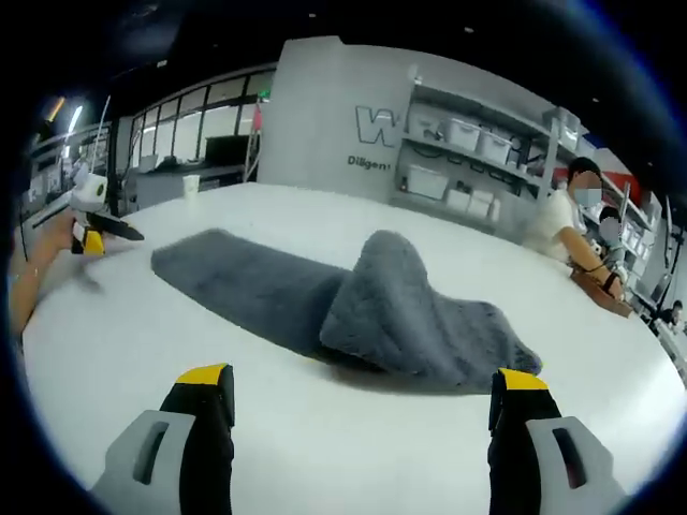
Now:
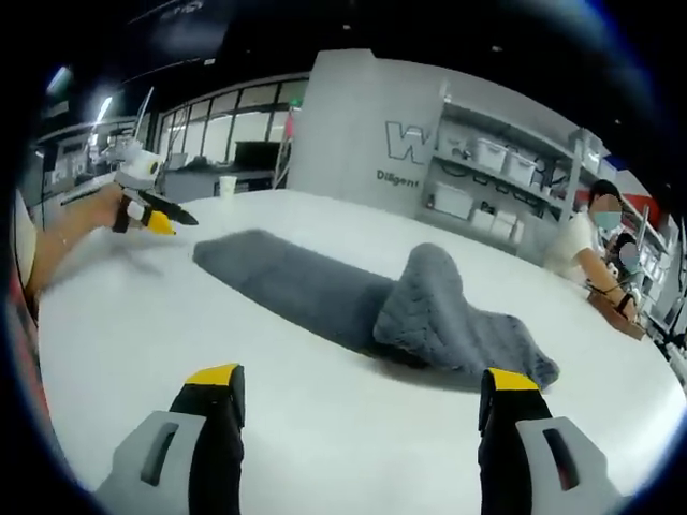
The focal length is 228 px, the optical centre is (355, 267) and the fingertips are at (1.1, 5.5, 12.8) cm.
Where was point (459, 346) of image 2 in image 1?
[421, 347]
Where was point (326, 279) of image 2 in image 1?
[280, 277]
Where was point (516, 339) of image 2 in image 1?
[493, 330]
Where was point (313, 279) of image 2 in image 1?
[267, 278]
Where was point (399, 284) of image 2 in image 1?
[350, 280]
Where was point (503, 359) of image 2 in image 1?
[478, 356]
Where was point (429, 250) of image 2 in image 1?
[386, 238]
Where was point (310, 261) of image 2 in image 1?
[266, 258]
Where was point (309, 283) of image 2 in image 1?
[262, 283]
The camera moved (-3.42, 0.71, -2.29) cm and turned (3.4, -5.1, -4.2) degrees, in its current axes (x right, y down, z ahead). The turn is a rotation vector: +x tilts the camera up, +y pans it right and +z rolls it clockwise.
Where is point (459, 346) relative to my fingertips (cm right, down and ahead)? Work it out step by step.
In image 1: (421, 347)
Lens distortion: too large to triangulate
Estimated depth ~ 20.4 cm
Right of the camera ~ 10.5 cm
Down from the camera ~ 8.1 cm
Offset = (right, down, depth) - fingertips = (10.5, 8.1, 20.4) - (1.1, 5.5, 12.8) = (9.4, 2.6, 7.6) cm
Between the fingers? no
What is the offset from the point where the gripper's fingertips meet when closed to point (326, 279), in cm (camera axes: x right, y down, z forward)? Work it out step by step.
In image 1: (280, 277)
Lens distortion: too large to triangulate
Estimated depth ~ 32.2 cm
Right of the camera = (x - centre x) * depth / focal length = (326 - 355) * 32.2 / 228 = -4.1 cm
Down from the camera = (y - centre y) * depth / focal length = (279 - 267) * 32.2 / 228 = 1.7 cm
Offset = (right, down, depth) - fingertips = (-4.1, 1.7, 32.2) - (1.1, 5.5, 12.8) = (-5.2, -3.8, 19.4) cm
Between the fingers? no
